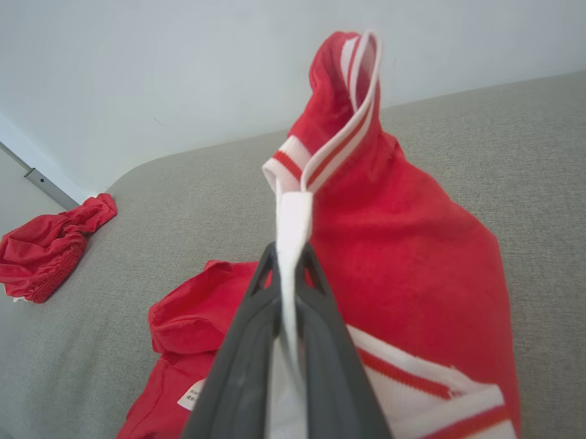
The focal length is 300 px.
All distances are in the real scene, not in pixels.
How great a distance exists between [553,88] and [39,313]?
0.67 m

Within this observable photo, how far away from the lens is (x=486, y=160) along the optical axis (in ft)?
0.82

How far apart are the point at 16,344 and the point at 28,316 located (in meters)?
0.04

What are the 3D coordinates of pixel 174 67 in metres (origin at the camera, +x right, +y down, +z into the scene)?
(-0.237, -0.305, 0.595)

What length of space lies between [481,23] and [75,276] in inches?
25.93

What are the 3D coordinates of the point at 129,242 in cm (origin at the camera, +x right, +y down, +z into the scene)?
(-21.7, 3.0, 39.8)

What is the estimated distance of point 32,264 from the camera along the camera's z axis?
400 millimetres

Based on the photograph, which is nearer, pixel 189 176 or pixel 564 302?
pixel 564 302

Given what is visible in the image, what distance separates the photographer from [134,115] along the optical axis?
2.378 ft

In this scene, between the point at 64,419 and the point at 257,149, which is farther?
the point at 257,149

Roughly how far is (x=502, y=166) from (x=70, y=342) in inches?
18.52

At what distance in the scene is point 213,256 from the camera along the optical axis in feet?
1.01

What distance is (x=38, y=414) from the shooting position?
31.0 cm

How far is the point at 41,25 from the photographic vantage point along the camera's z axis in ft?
2.00

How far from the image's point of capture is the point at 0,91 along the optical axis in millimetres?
805

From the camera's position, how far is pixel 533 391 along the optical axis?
0.15m

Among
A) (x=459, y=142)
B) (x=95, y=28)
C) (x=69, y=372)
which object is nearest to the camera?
(x=459, y=142)

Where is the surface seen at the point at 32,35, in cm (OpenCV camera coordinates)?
(-57.5, -40.8, 63.5)

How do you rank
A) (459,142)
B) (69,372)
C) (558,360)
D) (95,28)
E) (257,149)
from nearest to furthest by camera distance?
1. (558,360)
2. (459,142)
3. (69,372)
4. (257,149)
5. (95,28)

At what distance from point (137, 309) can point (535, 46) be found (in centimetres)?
60.7

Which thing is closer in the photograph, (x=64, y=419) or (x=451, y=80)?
(x=64, y=419)

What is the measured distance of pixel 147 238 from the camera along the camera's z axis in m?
0.38

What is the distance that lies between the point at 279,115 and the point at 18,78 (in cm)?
71.5
